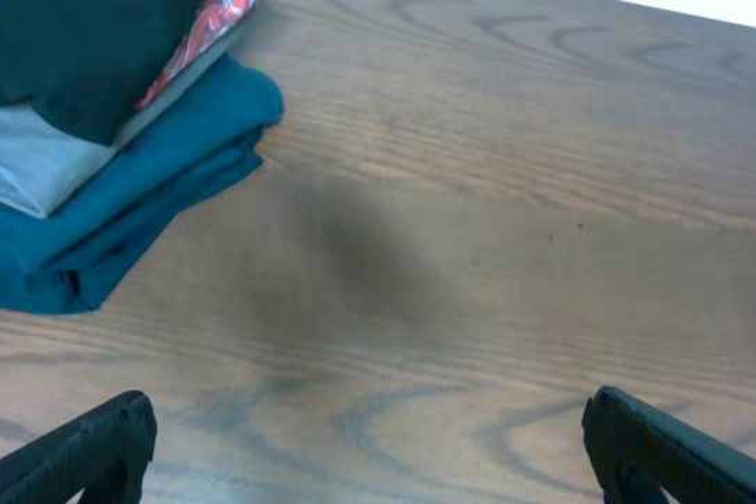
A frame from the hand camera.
Input: What is the remaining forward travel for the fingers to reach the cloth at (6, 259)?
(1) 0.428 m (2) 0.207 m
Output: 2
Input: If we only count the gripper's forward direction, how far is the dark fabric at (74, 55) from the fingertips?
(1) 0.023 m (2) 0.203 m (3) 0.099 m (4) 0.048 m
Output: 2
Input: Gripper needs to face the dark fabric at (74, 55). What's the shift across and up/down?
(1) left 0.165 m, up 0.060 m (2) left 0.165 m, down 0.060 m (3) right 0.165 m, down 0.060 m (4) right 0.165 m, up 0.060 m
Output: 1
Input: sideways move needed to align with the cloth at (6, 259)?
(1) right 0.253 m (2) left 0.253 m
Output: 2
